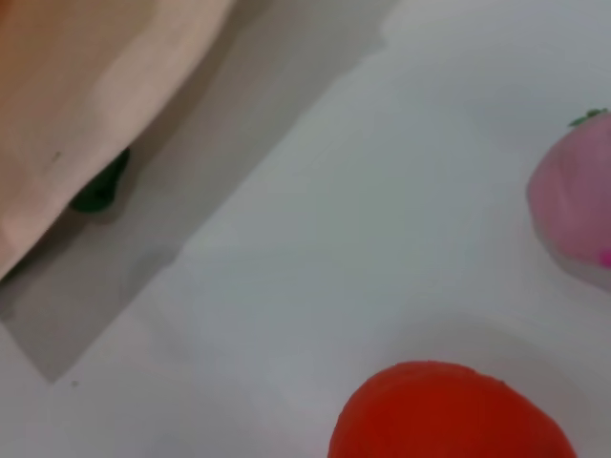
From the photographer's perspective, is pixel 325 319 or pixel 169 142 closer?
pixel 325 319

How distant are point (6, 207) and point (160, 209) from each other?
7.0 centimetres

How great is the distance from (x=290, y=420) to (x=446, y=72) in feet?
0.626

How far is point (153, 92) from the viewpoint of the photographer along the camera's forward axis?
271 millimetres

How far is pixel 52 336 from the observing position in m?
0.282

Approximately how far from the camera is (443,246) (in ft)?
0.858

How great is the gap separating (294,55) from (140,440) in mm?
215

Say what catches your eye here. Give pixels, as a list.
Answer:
- orange [449,415]

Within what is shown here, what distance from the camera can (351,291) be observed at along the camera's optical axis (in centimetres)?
26.1

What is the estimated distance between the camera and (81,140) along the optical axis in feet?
0.888

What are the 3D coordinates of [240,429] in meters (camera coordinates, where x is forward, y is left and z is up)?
(0.244, 0.030, -0.084)

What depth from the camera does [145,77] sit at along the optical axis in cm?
27.7

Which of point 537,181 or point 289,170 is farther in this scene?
point 289,170

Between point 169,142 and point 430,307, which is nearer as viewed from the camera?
point 430,307

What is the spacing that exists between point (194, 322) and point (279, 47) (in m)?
0.166

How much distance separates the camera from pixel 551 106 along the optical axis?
0.926 feet

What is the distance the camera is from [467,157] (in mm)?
279

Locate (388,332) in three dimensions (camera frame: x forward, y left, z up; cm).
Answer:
(24.9, -3.3, -4.4)
